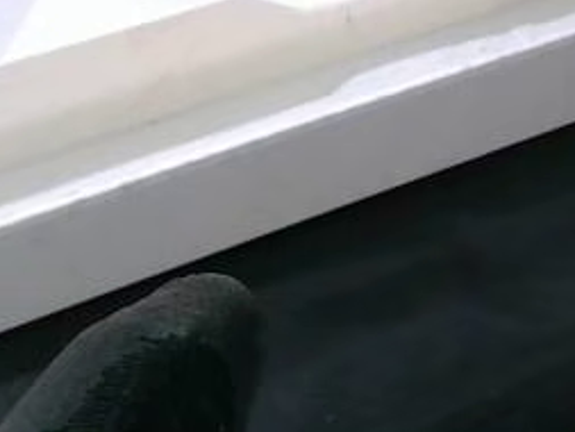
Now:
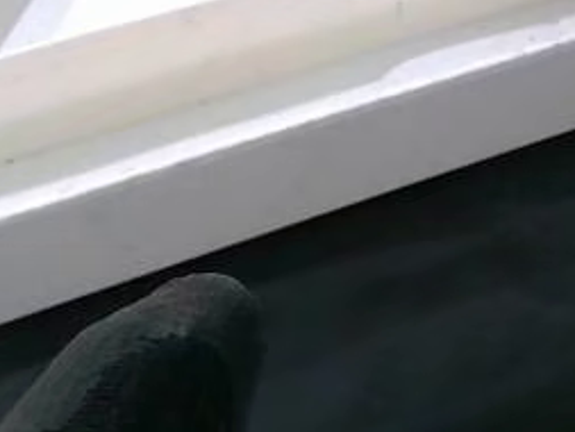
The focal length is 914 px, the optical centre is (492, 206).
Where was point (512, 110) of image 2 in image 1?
[460, 123]
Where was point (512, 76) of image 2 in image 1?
[459, 89]
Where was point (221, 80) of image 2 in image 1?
[169, 99]
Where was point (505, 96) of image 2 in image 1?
[453, 109]
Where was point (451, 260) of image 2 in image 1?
[403, 274]
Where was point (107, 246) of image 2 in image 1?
[55, 270]
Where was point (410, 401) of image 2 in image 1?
[363, 417]
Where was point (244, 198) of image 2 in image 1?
[192, 218]
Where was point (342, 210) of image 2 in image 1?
[293, 227]
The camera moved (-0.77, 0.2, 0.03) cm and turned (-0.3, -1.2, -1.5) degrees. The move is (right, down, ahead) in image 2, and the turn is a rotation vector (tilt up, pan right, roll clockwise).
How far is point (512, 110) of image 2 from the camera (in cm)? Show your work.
Match in image 1: (460, 123)
Lens distortion: small
Corrected for the turn = (460, 123) rotated by (0.3, 1.2, 1.5) degrees = (481, 118)
Parallax in x = 481 - 512 = -31 px
Pixels from centre = 481 - 492 = -11 px
Depth = (focal length × move right - pixels from centre × move ahead) / parallax = (914 × (-0.77) - (-11) × 0.03) / (-31) = (-703.78 - (-0.33)) / (-31) = -703.45 / (-31) = 22.7 cm
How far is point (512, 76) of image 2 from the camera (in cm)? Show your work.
Match in image 1: (459, 89)
Lens distortion: small
Corrected for the turn = (459, 89) rotated by (0.3, 1.2, 1.5) degrees = (481, 84)
Parallax in x = 481 - 512 = -31 px
Pixels from centre = 481 - 492 = -11 px
Depth = (focal length × move right - pixels from centre × move ahead) / parallax = (914 × (-0.77) - (-11) × 0.03) / (-31) = (-703.78 - (-0.33)) / (-31) = -703.45 / (-31) = 22.7 cm
